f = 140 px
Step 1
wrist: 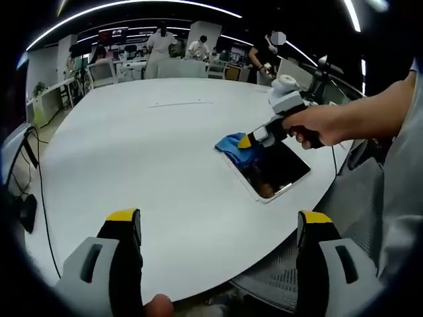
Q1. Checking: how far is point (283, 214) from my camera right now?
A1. 246mm

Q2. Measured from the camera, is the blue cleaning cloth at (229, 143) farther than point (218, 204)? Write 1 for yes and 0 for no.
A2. 1

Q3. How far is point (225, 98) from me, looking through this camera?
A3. 741mm

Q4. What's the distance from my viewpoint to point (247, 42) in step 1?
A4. 4000mm

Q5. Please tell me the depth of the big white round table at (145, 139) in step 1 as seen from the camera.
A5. 359mm

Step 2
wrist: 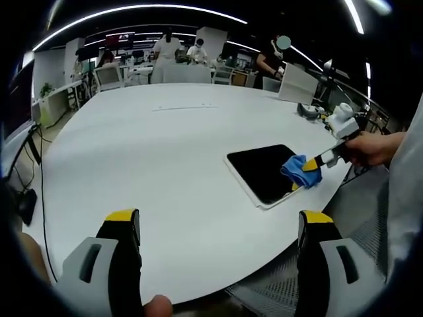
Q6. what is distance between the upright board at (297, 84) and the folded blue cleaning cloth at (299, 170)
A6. 1212mm

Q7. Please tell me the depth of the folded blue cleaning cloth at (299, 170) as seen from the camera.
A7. 312mm

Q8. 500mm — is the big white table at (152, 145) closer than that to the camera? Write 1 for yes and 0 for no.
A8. 1

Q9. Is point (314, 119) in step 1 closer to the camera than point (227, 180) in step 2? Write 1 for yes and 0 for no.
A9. 1

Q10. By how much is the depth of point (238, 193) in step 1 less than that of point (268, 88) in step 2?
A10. 1194mm

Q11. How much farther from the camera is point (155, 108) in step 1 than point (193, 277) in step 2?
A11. 381mm

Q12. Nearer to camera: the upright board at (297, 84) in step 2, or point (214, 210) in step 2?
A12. Point (214, 210) in step 2

